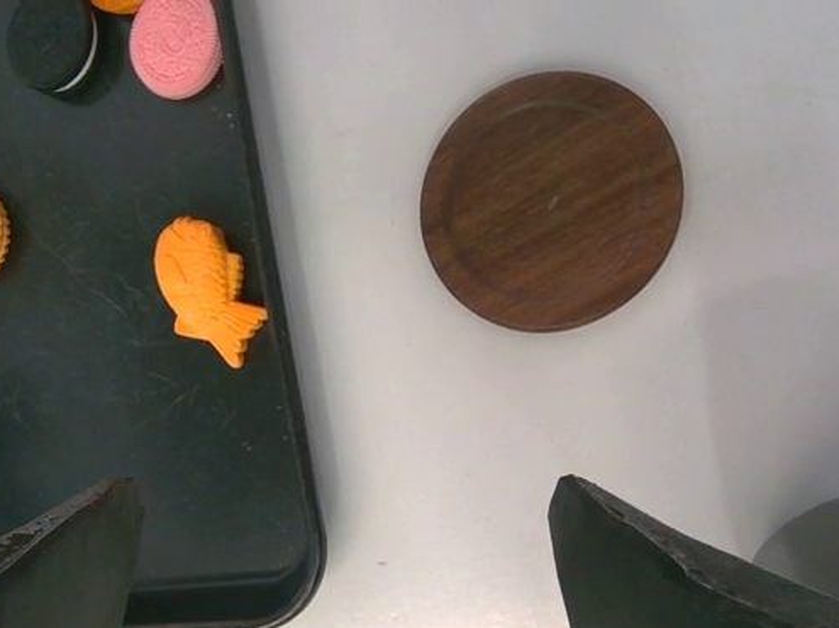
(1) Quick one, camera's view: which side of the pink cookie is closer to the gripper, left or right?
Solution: Right.
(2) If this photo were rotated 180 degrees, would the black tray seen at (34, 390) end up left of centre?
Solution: No.
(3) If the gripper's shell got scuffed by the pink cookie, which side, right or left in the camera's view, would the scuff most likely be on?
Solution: Left.
